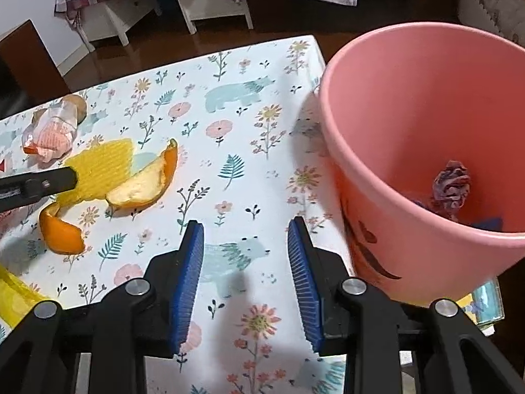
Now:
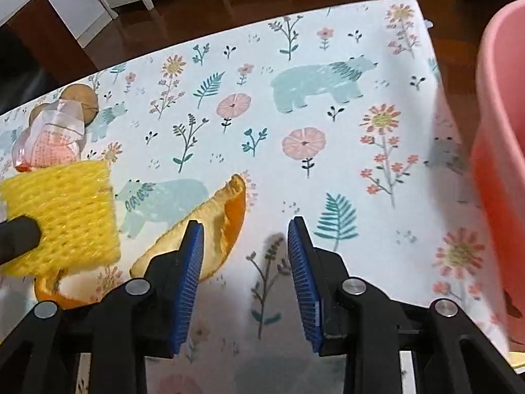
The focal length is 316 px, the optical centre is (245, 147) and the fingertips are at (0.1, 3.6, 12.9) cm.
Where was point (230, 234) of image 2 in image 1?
[167, 173]
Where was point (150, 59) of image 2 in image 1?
[126, 81]
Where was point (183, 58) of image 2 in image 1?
[149, 80]
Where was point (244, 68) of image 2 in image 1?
[188, 86]
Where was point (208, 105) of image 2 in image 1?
[163, 110]
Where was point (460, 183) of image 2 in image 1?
[309, 142]
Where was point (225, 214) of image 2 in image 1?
[164, 160]
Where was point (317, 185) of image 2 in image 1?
[223, 150]
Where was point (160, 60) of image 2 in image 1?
[133, 81]
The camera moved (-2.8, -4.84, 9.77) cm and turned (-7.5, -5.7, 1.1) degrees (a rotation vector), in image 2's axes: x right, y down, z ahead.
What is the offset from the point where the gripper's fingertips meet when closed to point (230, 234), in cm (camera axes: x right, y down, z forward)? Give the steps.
Same point in image 1: (167, 173)
Lens distortion: small
Without the rotation = (167, 173) rotated by (7.5, 5.7, -1.1) degrees = (200, 133)
Disparity in y = 133 - 234 = -101 px
Pixels from centre = 133 - 147 = -14 px
Depth = (focal length · move down - pixels from centre · move ahead) / disparity = (316 · (-4.84) - (-14) · 9.77) / (-101) = (-1529.44 - (-136.78)) / (-101) = -1392.66 / (-101) = 13.8 cm
Right of the camera = (x - centre x) · depth / focal length = (230 - 245) · 13.8 / 316 = -0.7 cm
Down from the camera = (y - centre y) · depth / focal length = (234 - 147) · 13.8 / 316 = 3.8 cm
Offset = (right, down, depth) - fingertips = (-0.7, 3.8, 13.8) - (0.1, 3.6, 12.9) = (-0.8, 0.2, 0.9) cm
Between the fingers? maybe
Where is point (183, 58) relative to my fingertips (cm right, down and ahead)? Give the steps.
Same point in image 1: (149, 80)
Lens distortion: small
Without the rotation = (149, 80) rotated by (7.5, 5.7, -1.1) degrees = (178, 39)
Disparity in y = 39 - 58 = -19 px
Pixels from centre = 39 - 147 = -108 px
Depth = (focal length · move down - pixels from centre · move ahead) / disparity = (316 · (-4.84) - (-108) · 9.77) / (-19) = (-1529.44 - (-1055.16)) / (-19) = -474.28 / (-19) = 25.0 cm
Right of the camera ≈ -5.1 cm
Down from the camera ≈ -7.3 cm
Offset = (right, down, depth) - fingertips = (-5.1, -7.3, 25.0) - (0.1, 3.6, 12.9) = (-5.2, -10.9, 12.1) cm
Between the fingers? no
